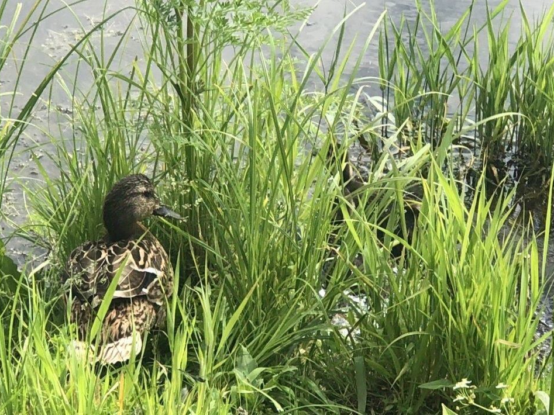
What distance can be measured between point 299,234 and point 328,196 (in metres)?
0.34

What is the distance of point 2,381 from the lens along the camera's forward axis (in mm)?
2294

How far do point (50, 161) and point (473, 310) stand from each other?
294 cm

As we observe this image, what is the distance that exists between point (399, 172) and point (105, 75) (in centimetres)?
116

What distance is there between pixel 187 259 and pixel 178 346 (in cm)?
104

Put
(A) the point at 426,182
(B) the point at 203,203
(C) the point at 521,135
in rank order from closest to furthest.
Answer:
(A) the point at 426,182 → (B) the point at 203,203 → (C) the point at 521,135

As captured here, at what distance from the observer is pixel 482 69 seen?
580 cm

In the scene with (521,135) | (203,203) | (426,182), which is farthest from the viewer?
(521,135)

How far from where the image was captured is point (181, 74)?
3303 millimetres

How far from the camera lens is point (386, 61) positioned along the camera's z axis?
537cm

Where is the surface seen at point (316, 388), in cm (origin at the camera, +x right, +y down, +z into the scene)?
(13, 59, 279)

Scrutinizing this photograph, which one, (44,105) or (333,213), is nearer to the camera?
(333,213)

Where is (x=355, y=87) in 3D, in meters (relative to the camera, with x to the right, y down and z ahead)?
(0.52, -0.79, 5.67)

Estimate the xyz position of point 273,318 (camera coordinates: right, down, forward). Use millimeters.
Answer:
(-12, 394, 3031)

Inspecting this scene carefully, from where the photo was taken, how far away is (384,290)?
2.96m

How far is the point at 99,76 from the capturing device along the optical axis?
3.37 m

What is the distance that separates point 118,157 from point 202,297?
0.91 meters

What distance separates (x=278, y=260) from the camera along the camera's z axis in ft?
10.1

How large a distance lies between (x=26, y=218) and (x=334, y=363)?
202 centimetres

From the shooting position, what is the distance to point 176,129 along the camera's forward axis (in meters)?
3.37

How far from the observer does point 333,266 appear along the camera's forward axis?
11.2 ft

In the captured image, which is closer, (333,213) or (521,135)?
(333,213)

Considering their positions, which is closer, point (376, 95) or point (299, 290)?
point (299, 290)
